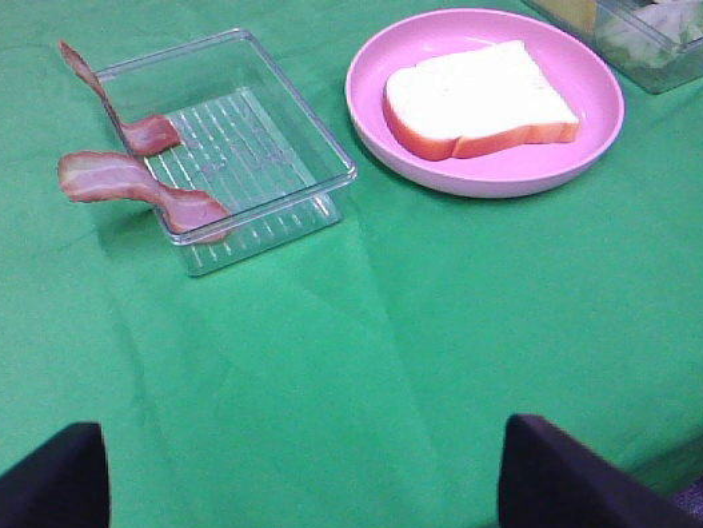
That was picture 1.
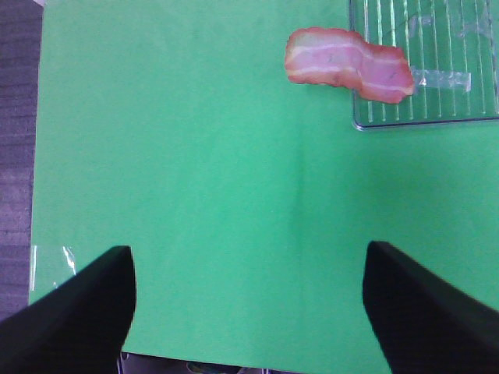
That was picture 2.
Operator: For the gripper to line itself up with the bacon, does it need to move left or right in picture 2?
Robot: right
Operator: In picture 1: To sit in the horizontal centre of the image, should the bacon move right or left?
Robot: right
